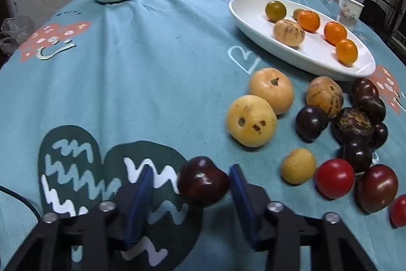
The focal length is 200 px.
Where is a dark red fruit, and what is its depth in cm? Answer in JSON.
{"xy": [203, 186], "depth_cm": 10.6}
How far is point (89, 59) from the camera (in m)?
0.221
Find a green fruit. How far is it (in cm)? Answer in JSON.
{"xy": [275, 10], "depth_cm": 27.6}
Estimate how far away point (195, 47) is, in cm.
24.0
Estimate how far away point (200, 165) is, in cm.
11.3
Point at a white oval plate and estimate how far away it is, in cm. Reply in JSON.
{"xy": [255, 9], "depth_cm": 30.8}
